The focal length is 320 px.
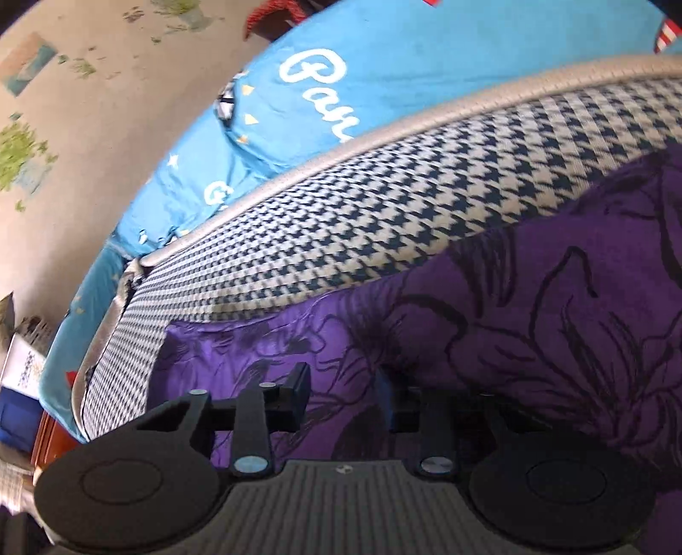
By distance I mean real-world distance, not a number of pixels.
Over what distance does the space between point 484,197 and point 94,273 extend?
39.72 inches

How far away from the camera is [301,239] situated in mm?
305

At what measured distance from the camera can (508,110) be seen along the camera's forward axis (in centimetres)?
22.1

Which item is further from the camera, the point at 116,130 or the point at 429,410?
the point at 116,130

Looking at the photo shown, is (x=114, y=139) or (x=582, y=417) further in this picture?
(x=114, y=139)

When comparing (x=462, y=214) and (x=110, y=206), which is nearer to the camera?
(x=462, y=214)

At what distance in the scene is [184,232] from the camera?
1.995 ft

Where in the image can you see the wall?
(21, 157)

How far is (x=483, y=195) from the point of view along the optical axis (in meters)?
0.19

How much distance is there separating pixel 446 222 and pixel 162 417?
7.60 inches

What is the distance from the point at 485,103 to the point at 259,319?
28.4 cm

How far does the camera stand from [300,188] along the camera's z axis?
375 mm

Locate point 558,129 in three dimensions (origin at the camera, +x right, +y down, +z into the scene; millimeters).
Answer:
(159, -123, 172)

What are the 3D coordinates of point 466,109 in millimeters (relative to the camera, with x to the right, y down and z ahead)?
(116, -178, 248)

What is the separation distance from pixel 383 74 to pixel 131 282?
83.2 centimetres

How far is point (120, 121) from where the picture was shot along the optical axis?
3.405 ft

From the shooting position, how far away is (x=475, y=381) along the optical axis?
9.2 cm

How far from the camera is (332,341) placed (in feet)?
0.56
